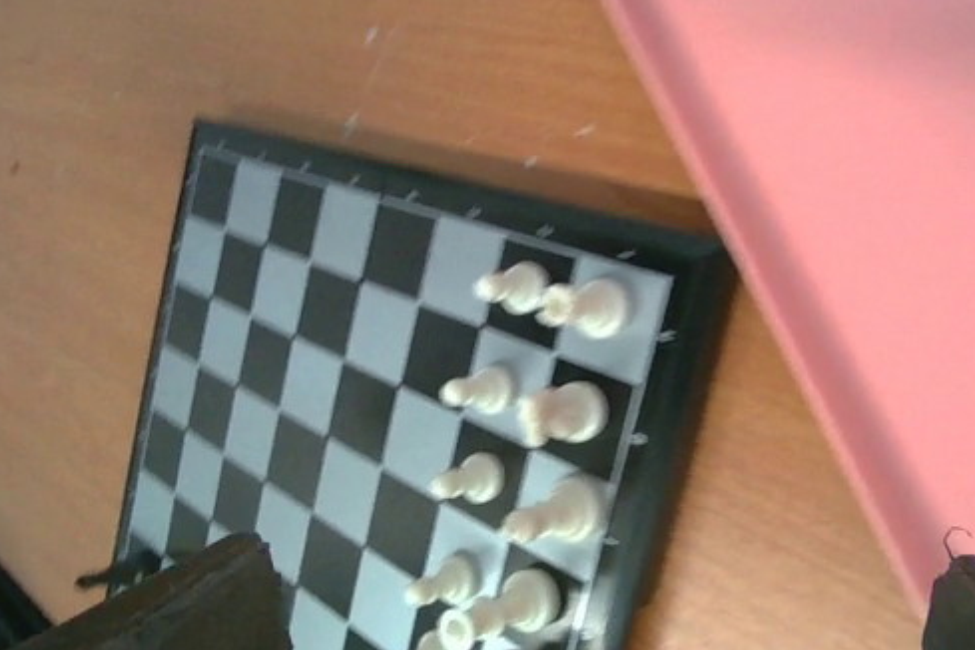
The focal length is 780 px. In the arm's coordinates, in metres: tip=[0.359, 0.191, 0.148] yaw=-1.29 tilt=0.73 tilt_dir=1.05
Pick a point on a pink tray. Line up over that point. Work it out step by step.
Pink tray: pixel (940, 60)
Going straight down, the gripper lands at: (868, 470)
Error right in the image ≈ 0.017 m
Error up in the image ≈ 0.106 m
Image right, in the arm's axes = (cos(yaw), sin(yaw)) = (cos(-1.29), sin(-1.29)) = (0.277, -0.961)
Image up, in the arm's axes = (-sin(yaw), cos(yaw)) = (0.961, 0.277)
Move = error right × image right + error up × image up = 0.017 × (0.277, -0.961) + 0.106 × (0.961, 0.277) = (0.107, 0.013) m
Goal = tip + move = (0.359, 0.191) + (0.107, 0.013) = (0.466, 0.204) m
Distance to move = √(0.107² + 0.013²) = 0.108 m
Lined up before the move (within 0.02 m)? 0.108 ≥ 0.02, so no
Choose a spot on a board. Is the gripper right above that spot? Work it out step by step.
Board: pixel (318, 320)
Going straight down, the gripper lands at: (868, 470)
Error right in the image ≈ -0.212 m
Error up in the image ≈ 0.042 m
Image right, in the arm's axes = (cos(yaw), sin(yaw)) = (cos(-1.29), sin(-1.29)) = (0.277, -0.961)
Image up, in the arm's axes = (-sin(yaw), cos(yaw)) = (0.961, 0.277)
Move = error right × image right + error up × image up = -0.212 × (0.277, -0.961) + 0.042 × (0.961, 0.277) = (-0.018, 0.215) m
Goal = tip + move = (0.359, 0.191) + (-0.018, 0.215) = (0.341, 0.406) m
Distance to move = √((-0.018)² + 0.215²) = 0.216 m
Lined up (within 0.02 m)? 0.216 ≥ 0.02, so no
